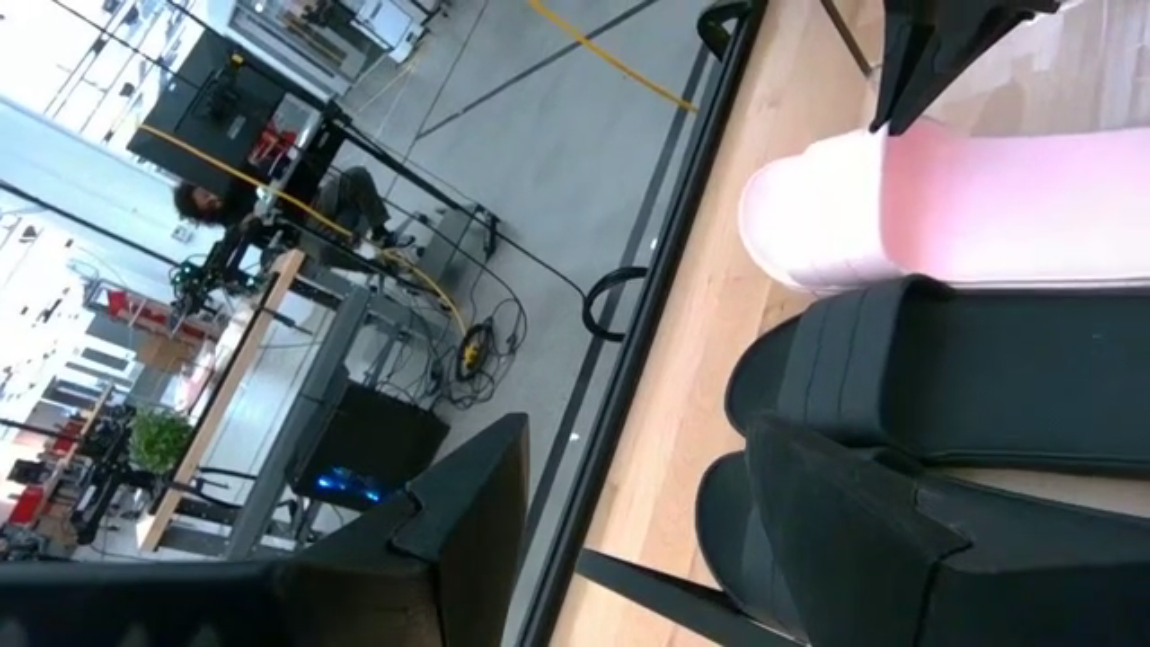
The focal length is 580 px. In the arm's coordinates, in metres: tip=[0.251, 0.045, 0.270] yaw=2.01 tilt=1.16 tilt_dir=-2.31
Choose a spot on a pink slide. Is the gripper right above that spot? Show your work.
Pink slide: pixel (1012, 212)
Going straight down, the gripper lands at: (1006, 644)
Offset right in the image: about 0.094 m
Offset up in the image: about 0.178 m
Image right, in the arm's axes = (cos(yaw), sin(yaw)) = (cos(2.01), sin(2.01)) = (-0.425, 0.905)
Image up, in the arm's axes = (-sin(yaw), cos(yaw)) = (-0.905, -0.425)
Move = offset right * image right + offset up * image up = 0.094 * (-0.425, 0.905) + 0.178 * (-0.905, -0.425) = (-0.201, 0.009) m
Target = tip + move = (0.251, 0.045) + (-0.201, 0.009) = (0.050, 0.054) m
Length of the move = sqrt((-0.201)^2 + 0.009^2) = 0.201 m
Lined up (within 0.02 m)? 0.201 >= 0.02, so no
